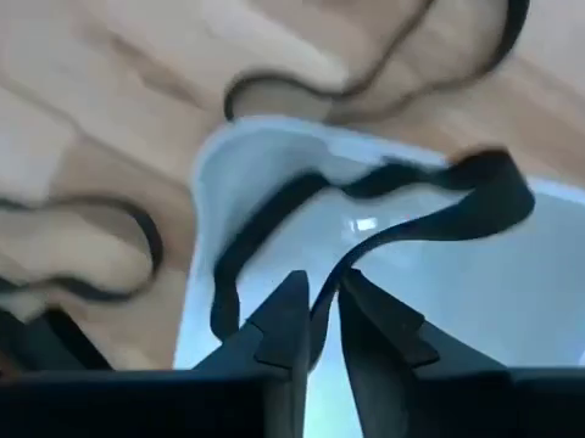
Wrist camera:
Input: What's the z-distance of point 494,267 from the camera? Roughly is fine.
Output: 206 millimeters
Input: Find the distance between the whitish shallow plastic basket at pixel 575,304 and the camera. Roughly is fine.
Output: 212 millimeters
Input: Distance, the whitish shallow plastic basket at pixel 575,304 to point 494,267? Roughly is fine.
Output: 52 millimeters
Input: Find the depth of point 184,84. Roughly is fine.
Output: 191 millimeters
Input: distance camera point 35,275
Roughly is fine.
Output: 206 millimeters
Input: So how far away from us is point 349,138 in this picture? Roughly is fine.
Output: 196 millimeters
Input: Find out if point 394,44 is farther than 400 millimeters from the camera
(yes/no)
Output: no
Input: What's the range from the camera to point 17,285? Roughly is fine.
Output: 207 millimeters
